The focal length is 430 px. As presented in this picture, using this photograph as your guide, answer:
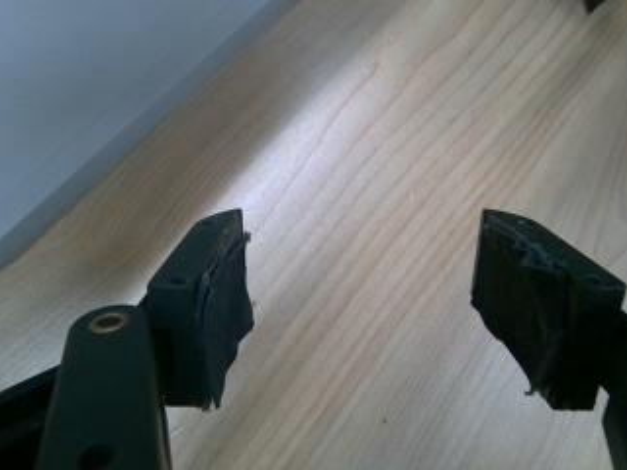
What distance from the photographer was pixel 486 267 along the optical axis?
94mm

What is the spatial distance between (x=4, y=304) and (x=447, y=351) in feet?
0.51

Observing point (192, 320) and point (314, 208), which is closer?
point (192, 320)

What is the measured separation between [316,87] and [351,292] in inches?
3.53

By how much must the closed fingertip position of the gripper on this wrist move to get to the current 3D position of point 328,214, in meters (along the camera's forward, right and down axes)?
(0.056, -0.006, -0.010)

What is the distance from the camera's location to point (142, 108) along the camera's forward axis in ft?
0.52

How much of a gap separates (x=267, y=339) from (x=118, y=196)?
7.7 centimetres

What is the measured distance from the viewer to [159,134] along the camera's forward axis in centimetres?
16.8

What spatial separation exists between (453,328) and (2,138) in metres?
0.18

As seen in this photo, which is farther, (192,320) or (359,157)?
(359,157)

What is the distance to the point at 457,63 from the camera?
197mm

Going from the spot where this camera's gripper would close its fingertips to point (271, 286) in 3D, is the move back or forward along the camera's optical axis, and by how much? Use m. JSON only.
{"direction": "forward", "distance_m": 0.045}

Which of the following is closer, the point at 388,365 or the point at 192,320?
the point at 192,320

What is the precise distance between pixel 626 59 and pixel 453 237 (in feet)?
0.47

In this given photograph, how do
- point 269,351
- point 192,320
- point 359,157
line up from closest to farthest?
point 192,320, point 269,351, point 359,157

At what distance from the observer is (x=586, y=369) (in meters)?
0.07

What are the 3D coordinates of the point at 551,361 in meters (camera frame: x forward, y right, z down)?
(0.072, 0.041, 0.022)

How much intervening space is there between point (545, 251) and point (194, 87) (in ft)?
0.48

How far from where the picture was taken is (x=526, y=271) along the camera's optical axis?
7.8cm

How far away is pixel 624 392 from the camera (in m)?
0.07

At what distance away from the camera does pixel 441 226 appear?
172 mm

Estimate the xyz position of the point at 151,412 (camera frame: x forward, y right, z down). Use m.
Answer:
(0.053, -0.020, 0.022)

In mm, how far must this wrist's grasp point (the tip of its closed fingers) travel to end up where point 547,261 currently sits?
47

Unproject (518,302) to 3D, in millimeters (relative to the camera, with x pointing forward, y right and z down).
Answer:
(81, 40, 13)

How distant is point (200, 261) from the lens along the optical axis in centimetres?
8.0

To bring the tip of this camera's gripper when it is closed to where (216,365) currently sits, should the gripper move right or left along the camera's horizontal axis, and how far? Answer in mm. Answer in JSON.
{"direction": "left", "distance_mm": 30}

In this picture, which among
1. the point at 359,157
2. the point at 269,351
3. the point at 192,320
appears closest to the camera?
the point at 192,320
